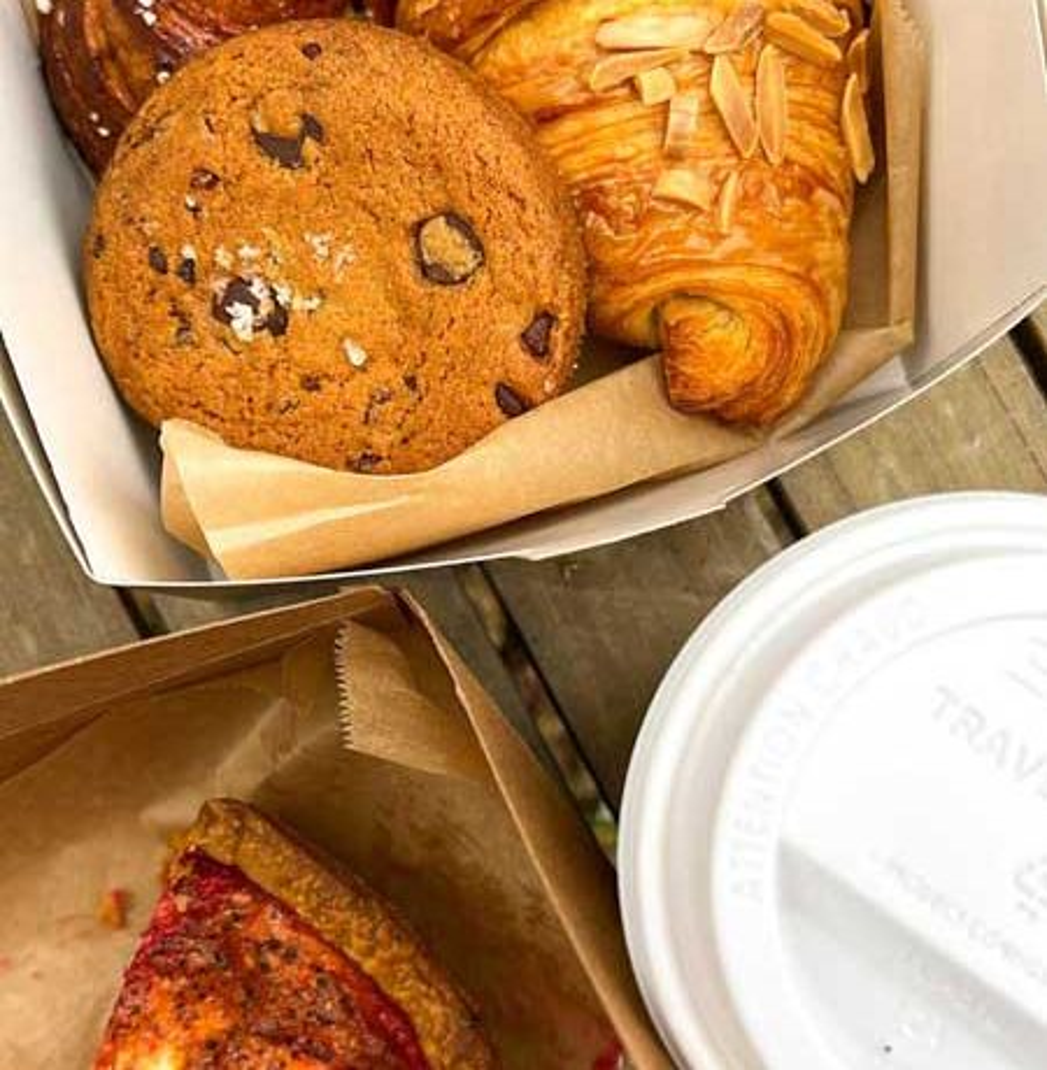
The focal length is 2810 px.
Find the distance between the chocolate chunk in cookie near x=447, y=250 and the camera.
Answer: I'd estimate 51.3 cm.
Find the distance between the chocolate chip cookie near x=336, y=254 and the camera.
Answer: I'd estimate 51.0 cm.
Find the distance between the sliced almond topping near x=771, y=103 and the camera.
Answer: I'd estimate 52.4 cm.
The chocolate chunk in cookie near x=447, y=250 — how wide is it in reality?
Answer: About 1.3 cm across.
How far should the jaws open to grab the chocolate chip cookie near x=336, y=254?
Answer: Around 9.0 cm, I'd say.
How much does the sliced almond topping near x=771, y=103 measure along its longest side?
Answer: 2.2 cm.
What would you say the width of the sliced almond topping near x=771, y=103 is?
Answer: Somewhere near 0.5 cm.
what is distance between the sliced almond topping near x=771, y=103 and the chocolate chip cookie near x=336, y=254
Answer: Roughly 8.6 cm.
